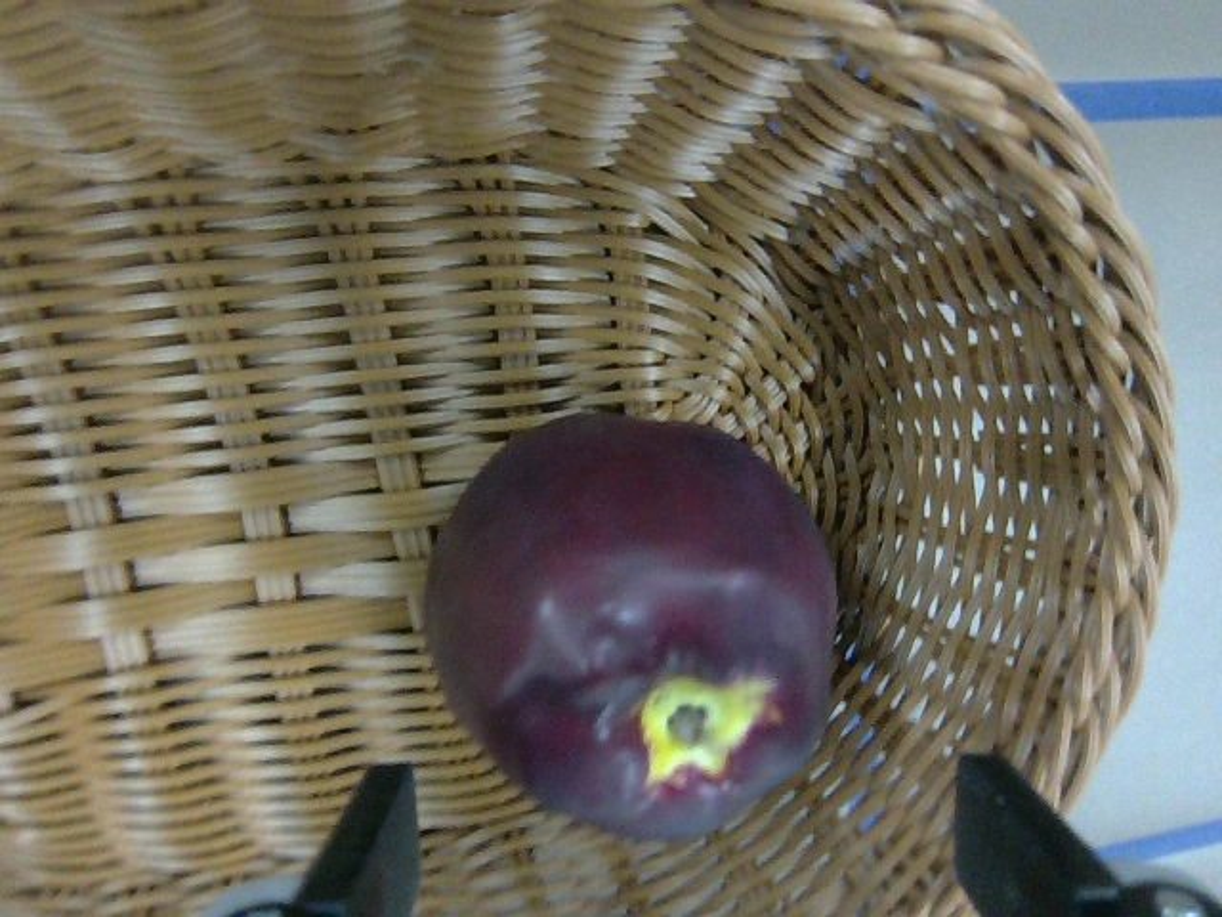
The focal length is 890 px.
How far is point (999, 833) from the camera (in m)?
0.128
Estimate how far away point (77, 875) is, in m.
0.214
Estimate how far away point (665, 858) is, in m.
0.234
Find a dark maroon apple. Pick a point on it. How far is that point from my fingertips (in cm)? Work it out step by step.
Where the fingertips would meet: pixel (680, 778), depth ≈ 16.0 cm
Dark maroon apple: pixel (631, 597), depth ≈ 14.2 cm
Ahead = object depth - fingertip depth = 14.2 - 16.0 = -1.8 cm
Right of the fingertips ≈ -0.9 cm
Down from the fingertips ≈ -3.6 cm
Distance = sqrt(ahead^2 + right^2 + down^2) = sqrt((-1.8)^2 + (-0.9)^2 + (-3.6)^2) = 4.1 cm
